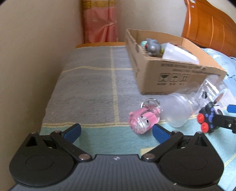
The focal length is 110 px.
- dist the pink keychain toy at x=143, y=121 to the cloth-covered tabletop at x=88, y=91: 0.119 m
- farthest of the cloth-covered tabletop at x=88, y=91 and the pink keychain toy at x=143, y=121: the cloth-covered tabletop
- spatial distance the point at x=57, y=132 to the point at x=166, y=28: 1.206 m
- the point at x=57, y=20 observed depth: 0.279 m
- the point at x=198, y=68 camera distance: 0.160 m
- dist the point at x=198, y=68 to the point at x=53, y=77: 0.396 m
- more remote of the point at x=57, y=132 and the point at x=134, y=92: the point at x=134, y=92
